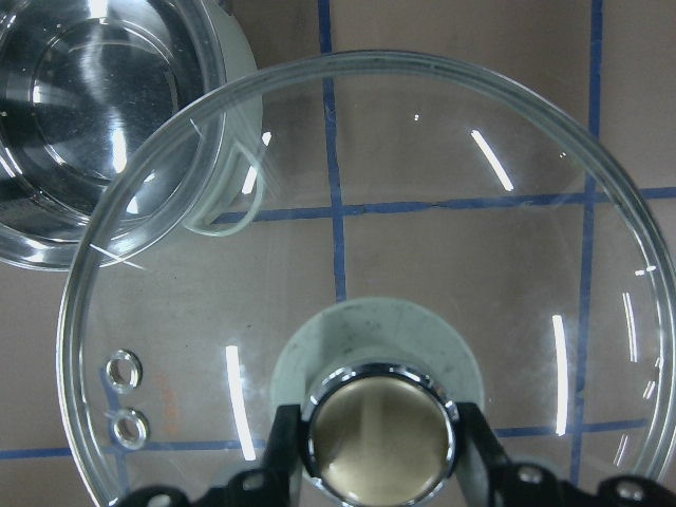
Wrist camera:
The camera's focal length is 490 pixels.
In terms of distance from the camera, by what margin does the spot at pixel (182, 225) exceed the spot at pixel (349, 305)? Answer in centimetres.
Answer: 18.9
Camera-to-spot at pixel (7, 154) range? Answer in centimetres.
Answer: 39.7
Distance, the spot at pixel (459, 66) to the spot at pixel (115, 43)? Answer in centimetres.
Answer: 32.4
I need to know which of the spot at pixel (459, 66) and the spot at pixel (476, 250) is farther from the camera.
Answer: spot at pixel (476, 250)
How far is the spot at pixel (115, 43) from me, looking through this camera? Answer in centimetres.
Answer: 39.6
